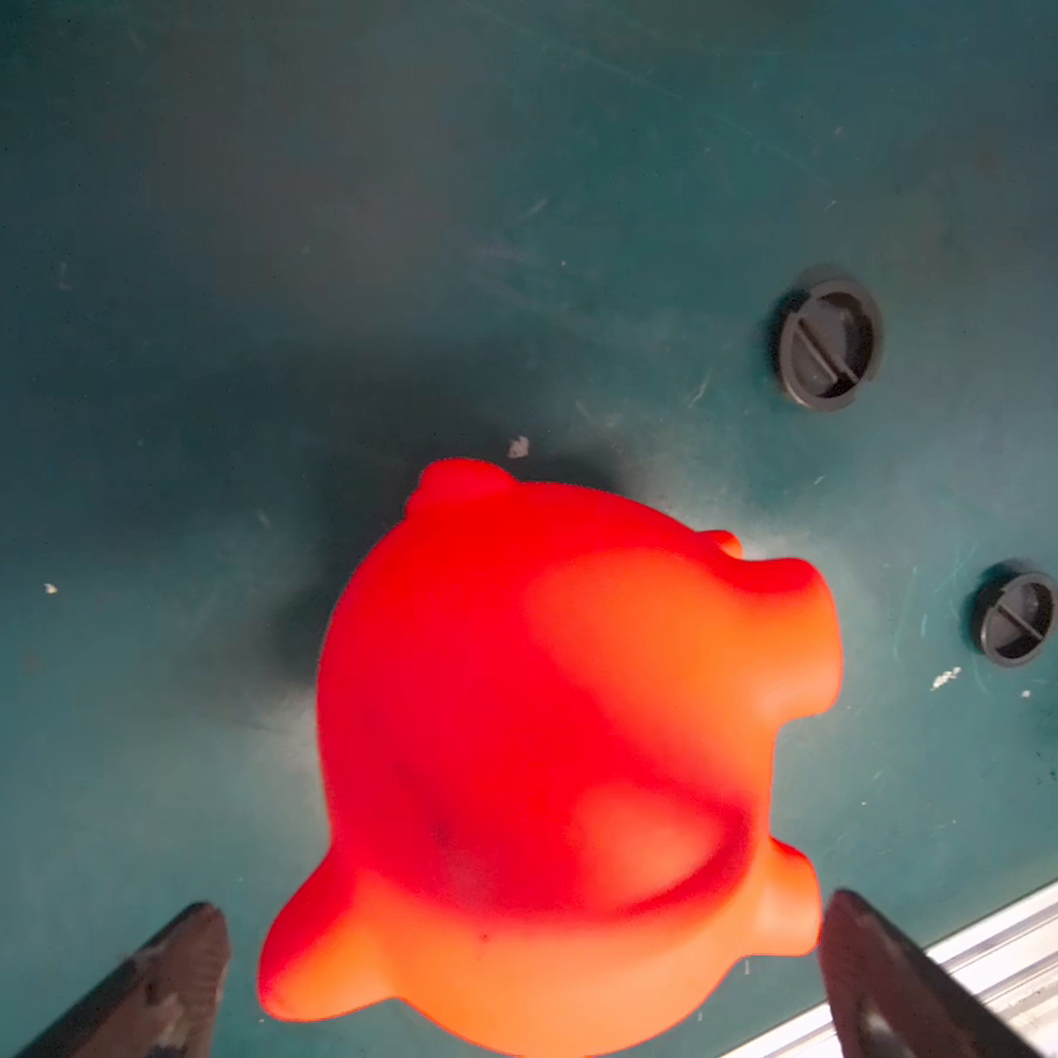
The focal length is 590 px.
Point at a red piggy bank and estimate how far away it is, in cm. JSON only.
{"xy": [569, 666], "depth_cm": 9.7}
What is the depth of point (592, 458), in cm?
18.2
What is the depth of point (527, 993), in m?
0.09
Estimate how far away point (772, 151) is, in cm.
17.0
